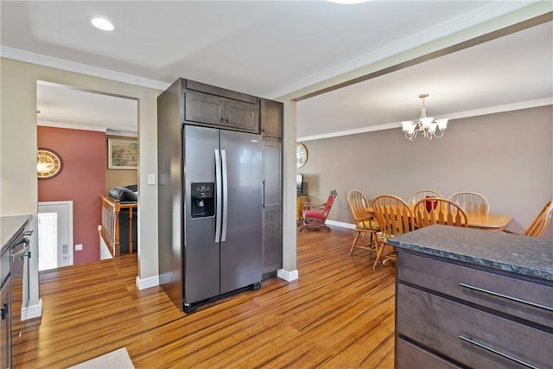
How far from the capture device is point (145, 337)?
204cm

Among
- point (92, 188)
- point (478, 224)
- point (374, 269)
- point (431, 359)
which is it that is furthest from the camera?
point (92, 188)

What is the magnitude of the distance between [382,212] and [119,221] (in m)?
4.06

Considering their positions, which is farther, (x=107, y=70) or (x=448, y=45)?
(x=107, y=70)

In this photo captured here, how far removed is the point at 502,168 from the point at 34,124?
6149 millimetres

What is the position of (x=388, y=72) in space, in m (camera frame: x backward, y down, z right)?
(-2.27, -1.00, 0.99)

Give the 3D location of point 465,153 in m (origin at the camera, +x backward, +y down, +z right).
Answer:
(-4.53, -0.55, 3.35)

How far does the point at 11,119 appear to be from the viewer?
2.24 m

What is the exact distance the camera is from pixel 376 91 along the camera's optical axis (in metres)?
3.40

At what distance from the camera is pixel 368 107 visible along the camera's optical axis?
166 inches

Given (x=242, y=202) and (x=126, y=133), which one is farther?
(x=126, y=133)

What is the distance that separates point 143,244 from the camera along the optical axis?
2920mm

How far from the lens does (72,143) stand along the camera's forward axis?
5.49 meters

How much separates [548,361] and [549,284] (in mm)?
263

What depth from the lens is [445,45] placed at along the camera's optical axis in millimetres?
1859

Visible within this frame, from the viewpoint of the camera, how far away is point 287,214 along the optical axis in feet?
10.6

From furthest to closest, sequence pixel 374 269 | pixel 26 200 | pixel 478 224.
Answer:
pixel 374 269, pixel 478 224, pixel 26 200

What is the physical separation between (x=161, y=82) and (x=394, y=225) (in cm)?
333

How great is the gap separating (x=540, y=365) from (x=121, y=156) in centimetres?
750

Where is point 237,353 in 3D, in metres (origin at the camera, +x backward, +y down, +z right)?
(-1.87, 1.24, -0.29)

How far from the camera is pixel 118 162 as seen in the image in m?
6.42

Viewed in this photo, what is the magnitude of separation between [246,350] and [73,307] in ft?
6.00

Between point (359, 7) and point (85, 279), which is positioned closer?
point (359, 7)
